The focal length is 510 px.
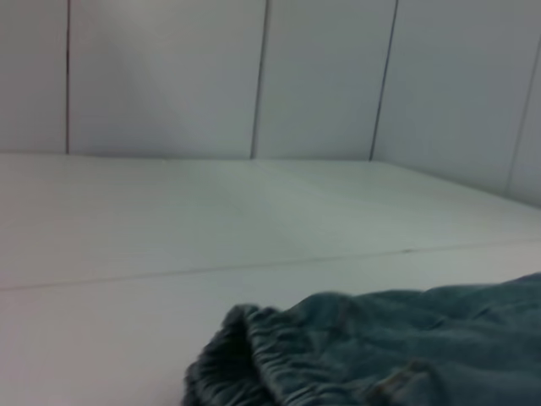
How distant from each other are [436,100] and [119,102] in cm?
72.9

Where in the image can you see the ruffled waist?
(254,355)

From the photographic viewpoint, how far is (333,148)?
1313 mm

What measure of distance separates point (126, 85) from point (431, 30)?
71.8cm

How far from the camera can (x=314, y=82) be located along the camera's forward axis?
1.220 meters

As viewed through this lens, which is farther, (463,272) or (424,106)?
(424,106)

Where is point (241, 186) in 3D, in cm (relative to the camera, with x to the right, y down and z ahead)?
(-4.2, -3.4, 91.0)

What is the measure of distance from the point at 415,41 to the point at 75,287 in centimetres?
107.4

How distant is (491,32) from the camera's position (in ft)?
3.630

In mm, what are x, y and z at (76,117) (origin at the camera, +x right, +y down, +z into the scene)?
(-356, -168, 981)

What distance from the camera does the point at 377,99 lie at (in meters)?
1.337

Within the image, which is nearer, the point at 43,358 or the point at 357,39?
the point at 43,358

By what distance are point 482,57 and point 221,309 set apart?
0.950 m

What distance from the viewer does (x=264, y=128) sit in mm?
1186

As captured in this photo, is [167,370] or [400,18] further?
[400,18]

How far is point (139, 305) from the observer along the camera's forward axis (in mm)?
432

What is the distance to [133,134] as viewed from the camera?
1041 millimetres

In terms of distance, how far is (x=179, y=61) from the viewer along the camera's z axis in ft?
3.419
